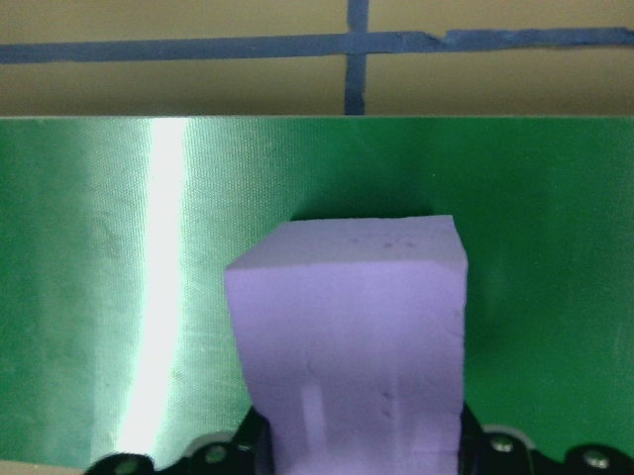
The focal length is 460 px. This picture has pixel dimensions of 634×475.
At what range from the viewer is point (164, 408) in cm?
19.3

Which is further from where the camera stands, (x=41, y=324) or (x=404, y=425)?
(x=41, y=324)

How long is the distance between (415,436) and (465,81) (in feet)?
0.550

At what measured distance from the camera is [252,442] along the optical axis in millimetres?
117

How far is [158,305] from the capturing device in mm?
185

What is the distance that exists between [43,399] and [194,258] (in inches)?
3.81

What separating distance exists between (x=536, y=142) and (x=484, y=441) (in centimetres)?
9.8

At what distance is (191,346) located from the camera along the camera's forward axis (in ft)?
0.613

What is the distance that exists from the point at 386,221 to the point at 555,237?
0.061 m

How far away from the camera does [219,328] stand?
0.184 m

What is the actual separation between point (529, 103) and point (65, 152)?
20.5 cm

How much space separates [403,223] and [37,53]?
0.223 meters

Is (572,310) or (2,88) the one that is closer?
(572,310)

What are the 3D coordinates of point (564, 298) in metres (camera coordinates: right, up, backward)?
(0.088, -0.022, -0.166)

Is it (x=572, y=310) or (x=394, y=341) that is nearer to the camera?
(x=394, y=341)

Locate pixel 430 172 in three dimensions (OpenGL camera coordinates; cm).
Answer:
(3.9, 2.3, -16.2)

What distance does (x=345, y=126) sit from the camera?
16.3cm

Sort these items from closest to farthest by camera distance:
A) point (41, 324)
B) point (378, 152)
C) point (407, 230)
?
point (407, 230) < point (378, 152) < point (41, 324)

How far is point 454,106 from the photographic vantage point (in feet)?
0.730

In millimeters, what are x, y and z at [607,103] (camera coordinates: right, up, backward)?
(134, 63, -214)

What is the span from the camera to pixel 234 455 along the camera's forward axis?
10.9 centimetres

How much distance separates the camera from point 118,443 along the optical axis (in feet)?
0.648

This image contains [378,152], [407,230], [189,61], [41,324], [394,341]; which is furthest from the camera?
[189,61]
